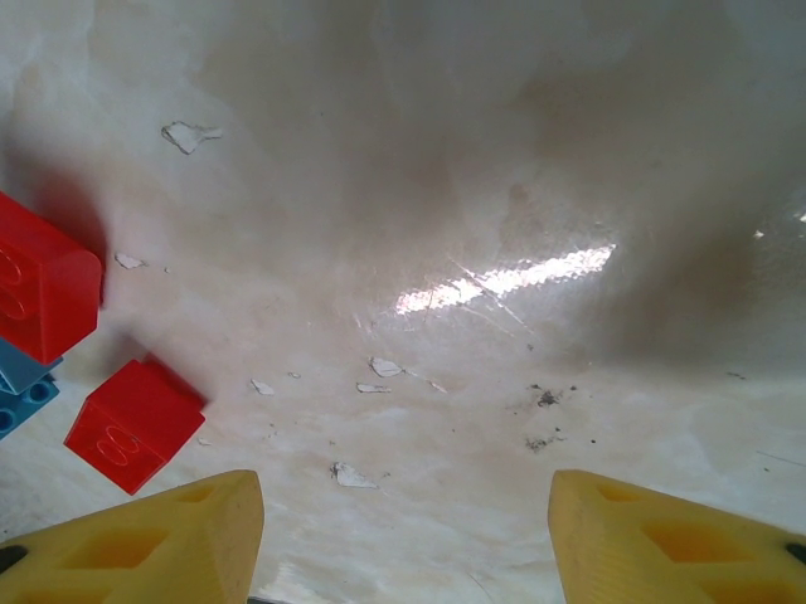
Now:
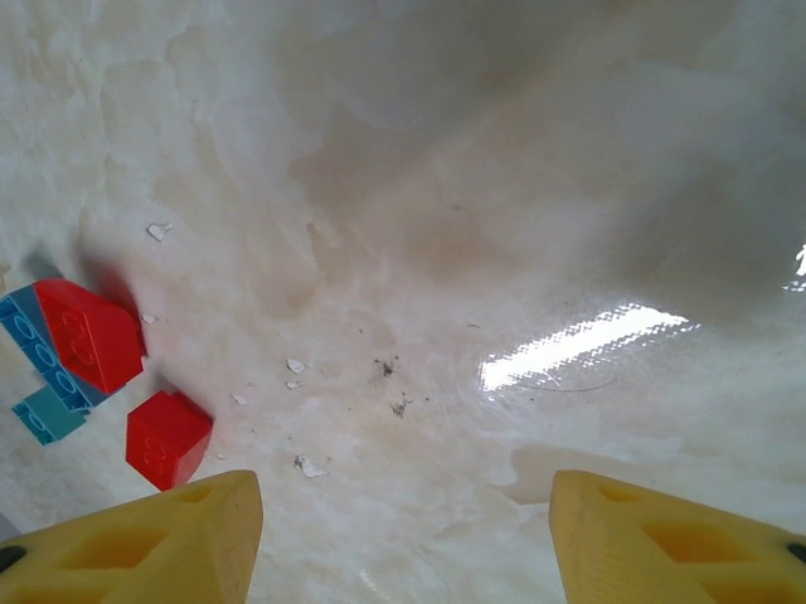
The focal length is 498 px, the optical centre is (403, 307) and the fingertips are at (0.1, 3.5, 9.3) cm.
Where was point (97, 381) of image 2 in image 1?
[31, 346]
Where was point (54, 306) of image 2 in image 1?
out of view
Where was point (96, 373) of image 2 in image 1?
[31, 334]
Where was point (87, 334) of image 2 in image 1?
[33, 283]
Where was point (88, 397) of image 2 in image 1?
[6, 367]
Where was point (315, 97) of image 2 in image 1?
out of view
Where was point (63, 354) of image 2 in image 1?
out of view
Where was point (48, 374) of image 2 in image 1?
out of view
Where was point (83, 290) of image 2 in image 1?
[10, 201]
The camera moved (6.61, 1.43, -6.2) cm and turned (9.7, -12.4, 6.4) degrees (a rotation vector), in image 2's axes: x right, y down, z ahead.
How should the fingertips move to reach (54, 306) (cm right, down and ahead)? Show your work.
Same point in image 1: out of view, so can't triangulate
Depth: about 20.6 cm
Right of the camera: about -14.6 cm
Down from the camera: about 0.0 cm
From the fingertips = (right, down, depth) - fingertips = (-14.6, 0.0, 20.6) - (0.1, 3.5, 9.3) = (-14.7, -3.5, 11.3) cm
Would the fingertips close on that exact spot? no
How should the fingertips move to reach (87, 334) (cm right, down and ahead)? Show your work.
Same point in image 1: (33, 283)
Lens distortion: small
Without the rotation = (33, 283) rotated by (-9.7, 12.4, -6.4) degrees = (180, 397)
Disparity in x = 180 - 87 = 93 px
Pixels from centre = 180 - 403 = -223 px
Depth = (focal length * move right - pixels from centre * move ahead) / disparity = (498 * 6.61 - (-223) * (-6.2)) / 93 = (3291.78 - 1382.6) / 93 = 1909.18 / 93 = 20.5 cm
Right of the camera: about -13.2 cm
Down from the camera: about 1.1 cm
From the fingertips = (right, down, depth) - fingertips = (-13.2, 1.1, 20.5) - (0.1, 3.5, 9.3) = (-13.3, -2.4, 11.2) cm
Would the fingertips close on that exact spot? no
